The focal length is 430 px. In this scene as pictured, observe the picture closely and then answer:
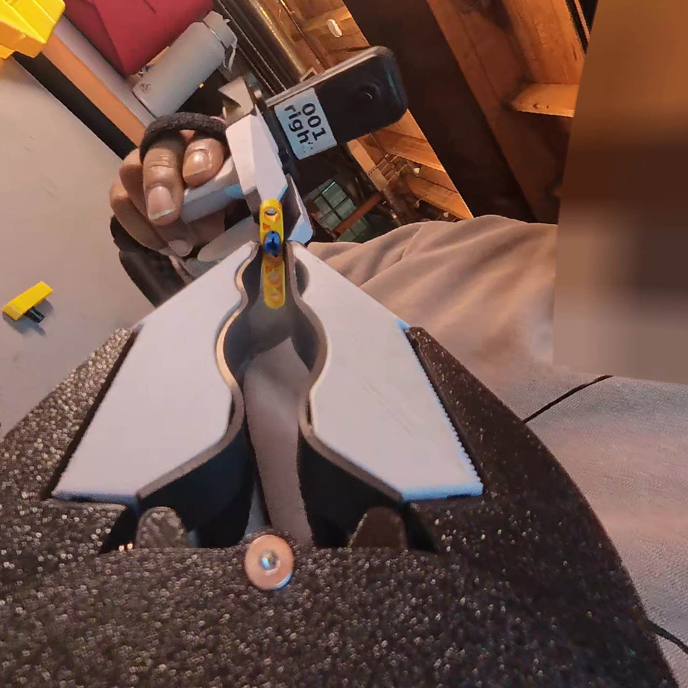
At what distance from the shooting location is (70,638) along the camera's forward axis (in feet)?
0.151

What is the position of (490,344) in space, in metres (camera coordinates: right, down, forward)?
(0.092, -0.002, 0.296)

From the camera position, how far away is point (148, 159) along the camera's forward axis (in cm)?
17.9

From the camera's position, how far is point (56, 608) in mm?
48

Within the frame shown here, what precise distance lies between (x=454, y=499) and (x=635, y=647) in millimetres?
23

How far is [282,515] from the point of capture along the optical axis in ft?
0.863

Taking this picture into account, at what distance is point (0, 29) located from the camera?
35.5 cm

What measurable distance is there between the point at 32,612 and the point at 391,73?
11.01 inches

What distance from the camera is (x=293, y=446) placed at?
29.4cm

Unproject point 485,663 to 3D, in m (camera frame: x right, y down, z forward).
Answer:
(0.014, 0.032, 0.051)

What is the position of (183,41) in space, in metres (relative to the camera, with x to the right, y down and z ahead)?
(-0.325, -0.615, 0.760)

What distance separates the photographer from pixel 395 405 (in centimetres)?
8.2

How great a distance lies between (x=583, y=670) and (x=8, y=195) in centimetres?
35.6

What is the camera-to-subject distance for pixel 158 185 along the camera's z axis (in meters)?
0.170

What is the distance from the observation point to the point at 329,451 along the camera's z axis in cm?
7.3
